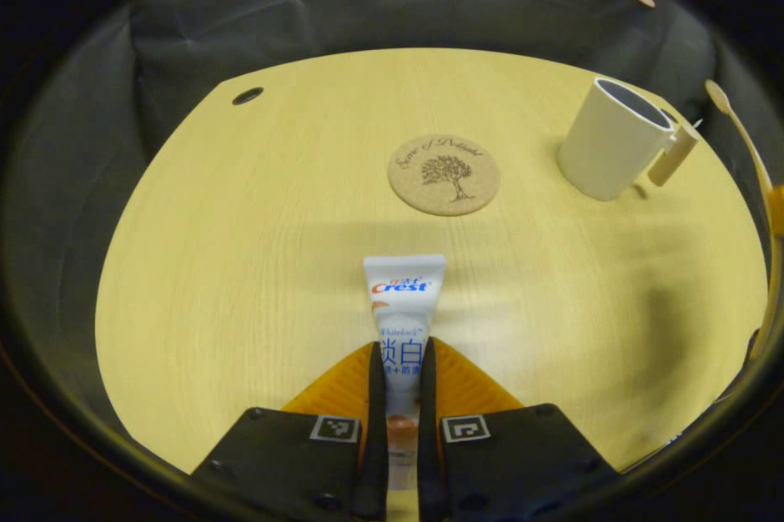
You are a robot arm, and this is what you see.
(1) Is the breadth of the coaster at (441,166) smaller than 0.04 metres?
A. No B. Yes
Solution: A.
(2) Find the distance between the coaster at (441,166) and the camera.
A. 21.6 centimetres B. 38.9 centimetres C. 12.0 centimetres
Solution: A.
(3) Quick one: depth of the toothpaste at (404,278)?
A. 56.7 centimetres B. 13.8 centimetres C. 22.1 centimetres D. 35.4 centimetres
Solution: B.
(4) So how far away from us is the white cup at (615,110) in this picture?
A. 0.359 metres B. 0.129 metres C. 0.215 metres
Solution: B.
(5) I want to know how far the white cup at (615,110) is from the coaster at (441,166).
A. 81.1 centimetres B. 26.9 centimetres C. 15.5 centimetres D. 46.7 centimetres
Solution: C.
